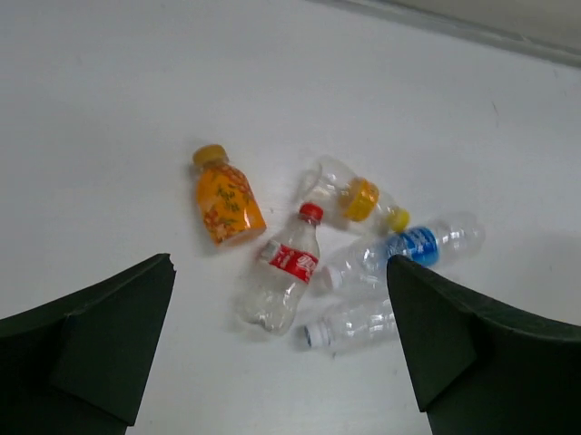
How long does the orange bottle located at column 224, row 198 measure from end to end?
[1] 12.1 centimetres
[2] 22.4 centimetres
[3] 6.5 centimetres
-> 1
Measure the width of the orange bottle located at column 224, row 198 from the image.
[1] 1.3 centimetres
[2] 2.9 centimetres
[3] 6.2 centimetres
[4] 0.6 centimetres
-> 3
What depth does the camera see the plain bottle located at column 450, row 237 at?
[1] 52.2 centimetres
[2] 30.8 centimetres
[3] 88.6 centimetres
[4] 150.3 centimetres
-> 1
